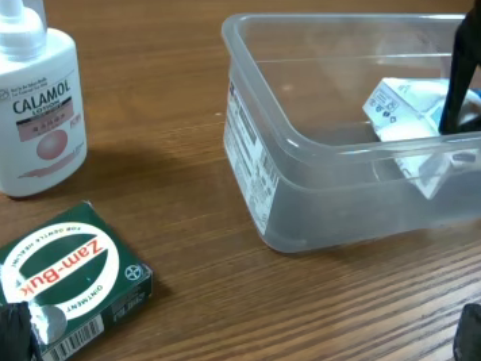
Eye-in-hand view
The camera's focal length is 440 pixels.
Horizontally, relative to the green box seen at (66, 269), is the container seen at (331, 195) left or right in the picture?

right

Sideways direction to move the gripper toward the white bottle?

left

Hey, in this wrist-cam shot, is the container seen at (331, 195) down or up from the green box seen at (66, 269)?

up

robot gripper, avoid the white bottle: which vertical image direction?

down

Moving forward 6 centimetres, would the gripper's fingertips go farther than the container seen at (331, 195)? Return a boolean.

false

